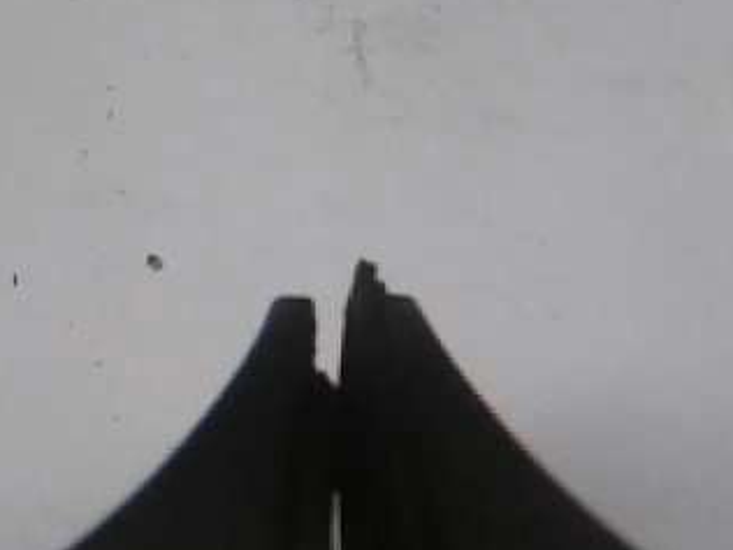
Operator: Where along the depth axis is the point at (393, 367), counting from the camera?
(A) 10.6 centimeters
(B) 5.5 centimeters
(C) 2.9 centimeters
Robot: A
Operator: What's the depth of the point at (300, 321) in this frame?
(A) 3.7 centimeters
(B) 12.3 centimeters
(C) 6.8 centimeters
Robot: B
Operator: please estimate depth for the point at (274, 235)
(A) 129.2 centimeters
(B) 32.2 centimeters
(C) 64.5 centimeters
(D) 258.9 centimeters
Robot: B
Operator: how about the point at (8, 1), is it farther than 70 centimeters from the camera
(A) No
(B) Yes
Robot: A
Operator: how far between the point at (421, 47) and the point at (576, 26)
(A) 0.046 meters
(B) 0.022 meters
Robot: A
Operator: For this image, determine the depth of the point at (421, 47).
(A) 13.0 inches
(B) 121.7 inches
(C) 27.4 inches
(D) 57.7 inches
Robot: A
